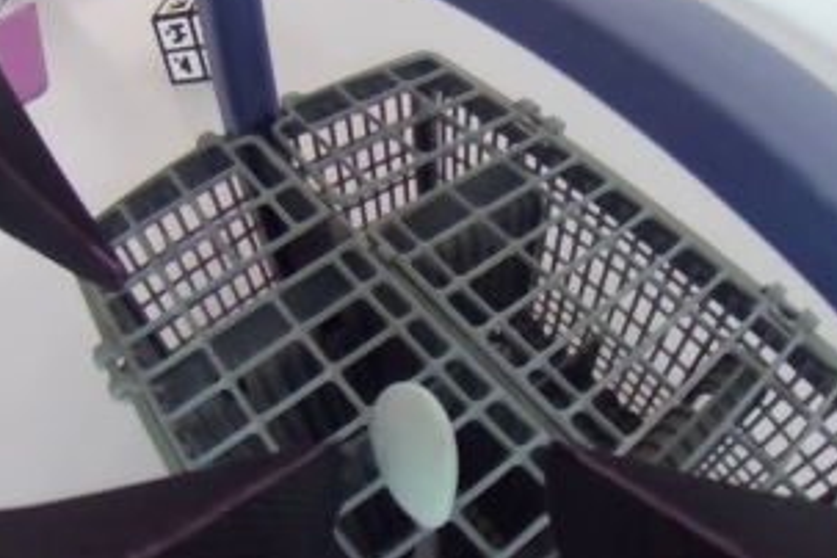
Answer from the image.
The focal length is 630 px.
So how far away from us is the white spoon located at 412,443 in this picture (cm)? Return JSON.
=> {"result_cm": 10.6}
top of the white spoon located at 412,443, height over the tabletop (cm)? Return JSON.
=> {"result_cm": 15.5}
